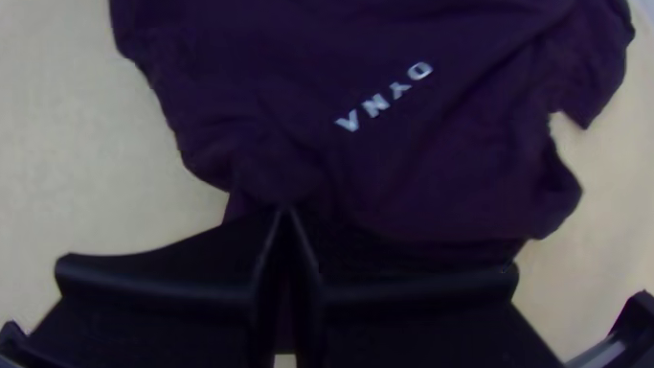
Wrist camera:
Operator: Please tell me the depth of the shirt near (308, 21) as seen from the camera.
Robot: 16.8 centimetres.
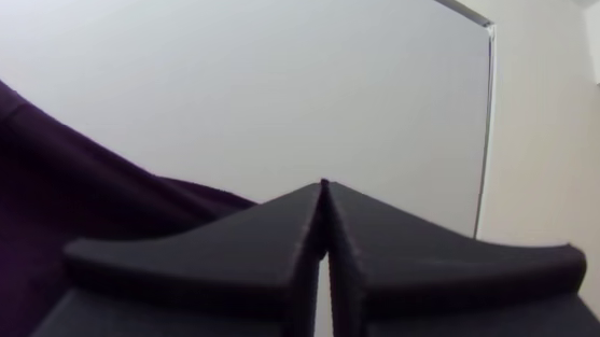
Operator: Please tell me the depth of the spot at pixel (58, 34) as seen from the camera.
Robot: 53.2 centimetres.
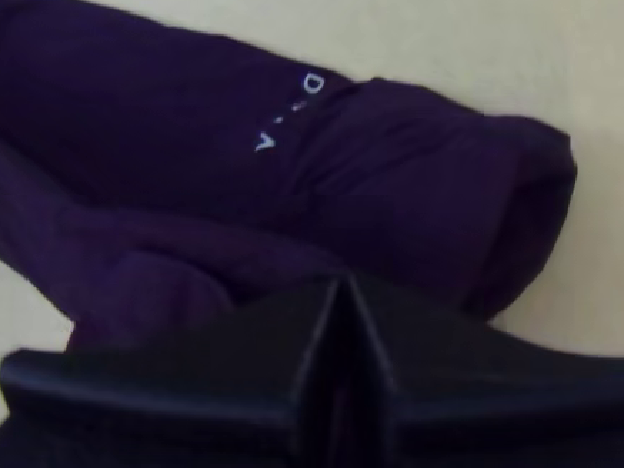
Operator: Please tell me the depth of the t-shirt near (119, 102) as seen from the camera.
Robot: 28.2 centimetres.
